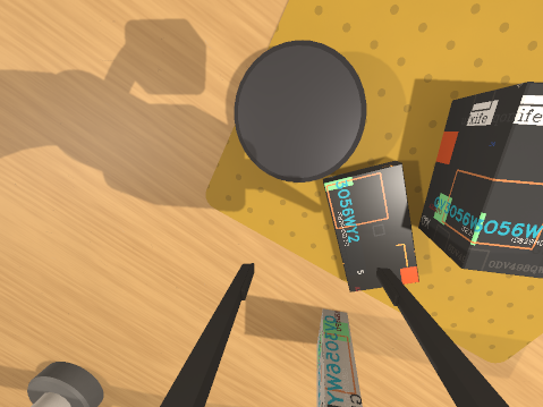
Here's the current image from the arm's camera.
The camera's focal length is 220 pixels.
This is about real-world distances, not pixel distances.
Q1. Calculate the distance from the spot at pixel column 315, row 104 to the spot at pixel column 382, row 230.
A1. roughly 10.6 centimetres

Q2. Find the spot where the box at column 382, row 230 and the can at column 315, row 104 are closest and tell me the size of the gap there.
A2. roughly 0.6 centimetres

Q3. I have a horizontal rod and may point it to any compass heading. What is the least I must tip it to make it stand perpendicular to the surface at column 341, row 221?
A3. roughly 90°

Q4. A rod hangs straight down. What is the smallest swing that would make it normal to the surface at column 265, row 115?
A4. roughly 0°

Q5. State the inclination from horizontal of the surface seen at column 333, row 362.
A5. roughly 90°

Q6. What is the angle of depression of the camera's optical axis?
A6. roughly 69°

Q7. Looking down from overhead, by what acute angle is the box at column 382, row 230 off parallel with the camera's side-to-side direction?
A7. roughly 73°

